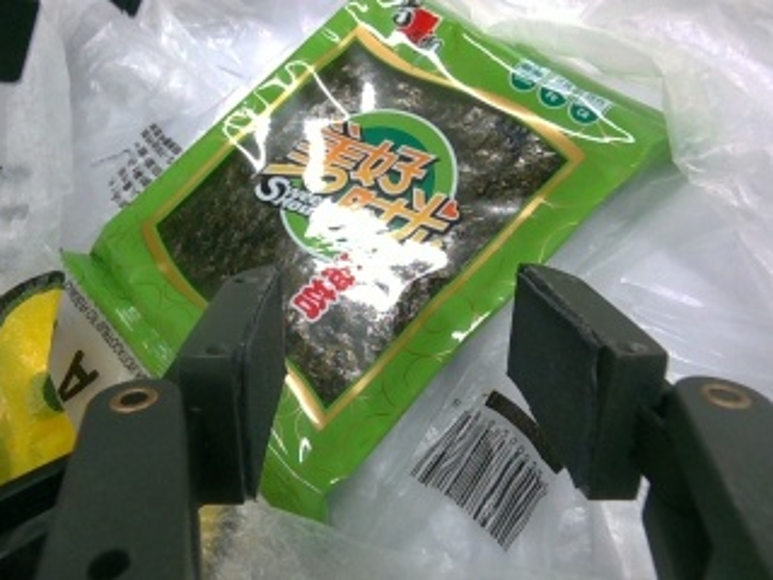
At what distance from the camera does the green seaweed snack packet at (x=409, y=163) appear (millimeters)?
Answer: roughly 147 mm
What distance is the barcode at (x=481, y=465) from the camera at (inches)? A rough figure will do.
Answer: roughly 5 in
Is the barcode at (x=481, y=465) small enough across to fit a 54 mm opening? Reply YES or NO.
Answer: YES
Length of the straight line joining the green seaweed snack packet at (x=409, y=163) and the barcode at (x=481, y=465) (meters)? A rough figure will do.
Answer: roughly 0.08 m
